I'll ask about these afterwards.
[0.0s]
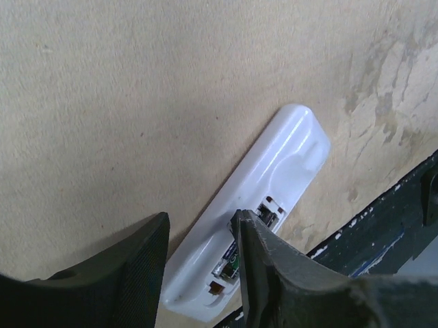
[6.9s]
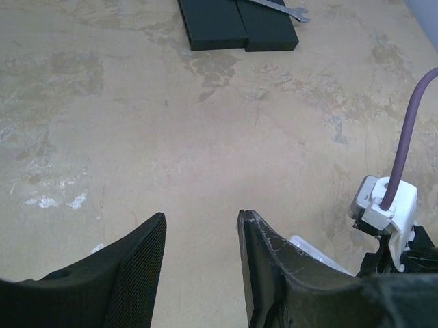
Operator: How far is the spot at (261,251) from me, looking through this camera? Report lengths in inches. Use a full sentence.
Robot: The spot at (261,251) sits 3.7 inches from the camera.
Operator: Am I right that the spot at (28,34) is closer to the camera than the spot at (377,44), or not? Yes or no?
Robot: yes
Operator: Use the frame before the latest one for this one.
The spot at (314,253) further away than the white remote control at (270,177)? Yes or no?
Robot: yes
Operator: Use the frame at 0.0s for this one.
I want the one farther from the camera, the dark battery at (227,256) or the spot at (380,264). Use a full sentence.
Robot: Of the two, the dark battery at (227,256) and the spot at (380,264), the farther is the spot at (380,264).
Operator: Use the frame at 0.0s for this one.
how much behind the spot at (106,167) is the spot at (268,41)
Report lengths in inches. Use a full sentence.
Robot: Along the optical axis, the spot at (268,41) lies beyond the spot at (106,167) by 1.1 inches.
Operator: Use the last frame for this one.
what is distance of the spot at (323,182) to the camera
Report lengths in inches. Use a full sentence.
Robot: From the lens, the spot at (323,182) is about 18.5 inches away.
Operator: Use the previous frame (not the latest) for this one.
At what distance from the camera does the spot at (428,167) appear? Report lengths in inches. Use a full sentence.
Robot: The spot at (428,167) sits 12.2 inches from the camera.
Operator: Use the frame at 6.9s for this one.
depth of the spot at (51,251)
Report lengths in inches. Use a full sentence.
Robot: The distance from the camera to the spot at (51,251) is 14.0 inches.
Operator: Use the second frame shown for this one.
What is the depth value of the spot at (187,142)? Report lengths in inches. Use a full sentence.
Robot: From the lens, the spot at (187,142) is about 17.5 inches away.
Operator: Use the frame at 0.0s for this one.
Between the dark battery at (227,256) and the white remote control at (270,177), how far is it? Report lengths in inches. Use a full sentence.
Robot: The segment joining the white remote control at (270,177) and the dark battery at (227,256) has a length of 1.9 inches.
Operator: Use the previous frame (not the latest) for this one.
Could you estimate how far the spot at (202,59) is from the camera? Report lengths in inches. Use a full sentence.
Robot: From the lens, the spot at (202,59) is about 5.5 inches away.
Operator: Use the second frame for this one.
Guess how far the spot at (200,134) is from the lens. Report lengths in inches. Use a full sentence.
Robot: The z-distance from the camera to the spot at (200,134) is 17.9 inches.
